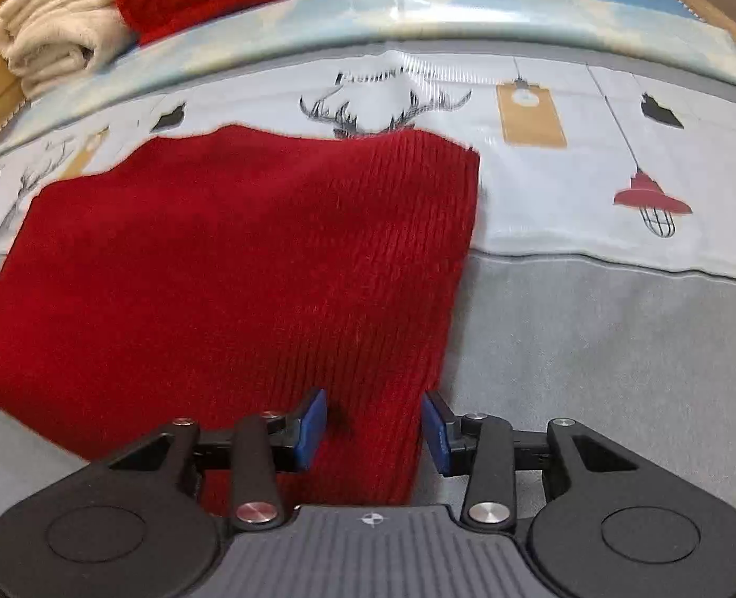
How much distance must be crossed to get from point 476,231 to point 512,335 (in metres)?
0.079

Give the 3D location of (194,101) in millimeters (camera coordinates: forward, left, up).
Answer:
(449, 235, 267)

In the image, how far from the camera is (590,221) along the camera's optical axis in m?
0.247

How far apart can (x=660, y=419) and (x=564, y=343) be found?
3.02 inches

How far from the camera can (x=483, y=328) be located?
0.220 m

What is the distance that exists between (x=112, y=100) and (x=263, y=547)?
772mm

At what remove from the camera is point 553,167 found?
0.914ft

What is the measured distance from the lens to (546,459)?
82 millimetres

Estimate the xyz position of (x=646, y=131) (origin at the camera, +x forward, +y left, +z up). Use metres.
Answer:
(0.289, -0.270, 0.166)

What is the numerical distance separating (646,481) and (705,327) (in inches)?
8.56

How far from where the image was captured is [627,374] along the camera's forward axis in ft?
0.622

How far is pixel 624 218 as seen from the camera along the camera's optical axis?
9.59 inches

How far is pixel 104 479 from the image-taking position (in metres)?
0.057

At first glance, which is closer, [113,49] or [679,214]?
[679,214]

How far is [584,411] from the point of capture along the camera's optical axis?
7.31 inches

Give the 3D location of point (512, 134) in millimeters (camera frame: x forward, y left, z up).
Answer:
(306, -125, 144)

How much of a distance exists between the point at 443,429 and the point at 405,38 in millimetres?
501

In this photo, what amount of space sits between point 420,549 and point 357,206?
0.652 feet

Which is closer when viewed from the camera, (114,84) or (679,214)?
(679,214)

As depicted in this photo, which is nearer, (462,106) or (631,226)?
(631,226)

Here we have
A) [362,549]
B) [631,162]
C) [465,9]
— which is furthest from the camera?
[465,9]

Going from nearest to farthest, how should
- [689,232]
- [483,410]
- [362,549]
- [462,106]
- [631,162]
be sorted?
[362,549], [483,410], [689,232], [631,162], [462,106]

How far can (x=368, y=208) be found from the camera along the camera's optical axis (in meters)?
0.224
